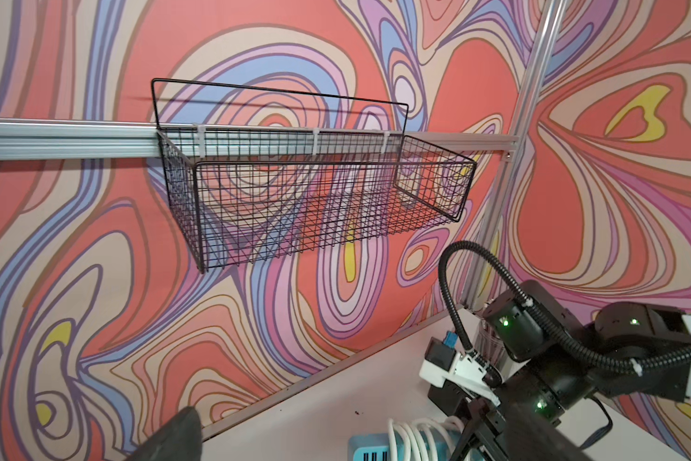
From the viewpoint of this photo, the blue power strip is 36 cm away.
The lateral move that lines the hand up with the blue power strip is 2 cm right.
